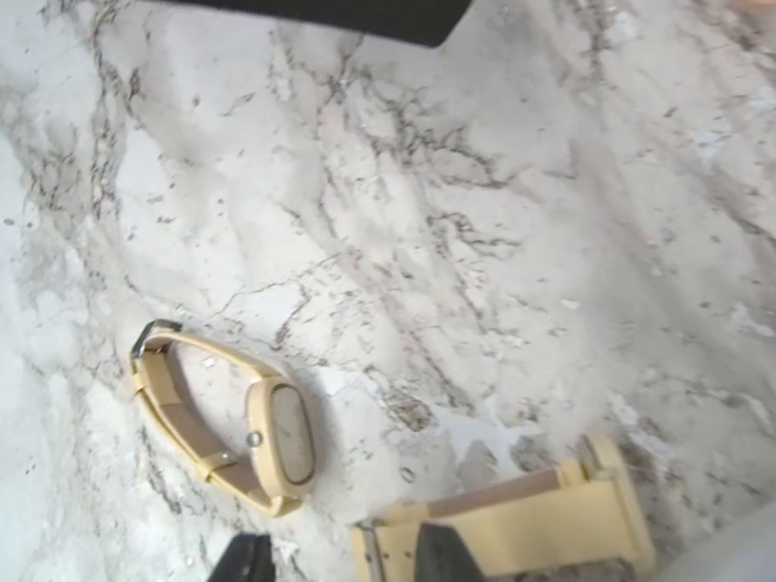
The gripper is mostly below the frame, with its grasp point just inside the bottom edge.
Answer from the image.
Question: For the beige strap located at 563,516, what's the left/right correction for the gripper?
Answer: Right: 5.8 centimetres.

Question: Tell me how much farther the gripper must advance to line up with the beige strap located at 563,516.
Answer: 3.2 centimetres.

